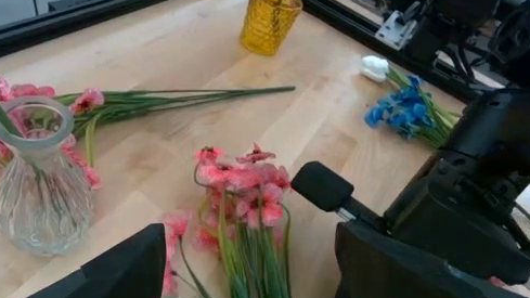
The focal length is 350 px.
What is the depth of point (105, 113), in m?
0.317
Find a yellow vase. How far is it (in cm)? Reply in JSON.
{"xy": [272, 14], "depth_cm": 46.7}
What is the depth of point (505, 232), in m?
0.186
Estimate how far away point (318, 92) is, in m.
0.485
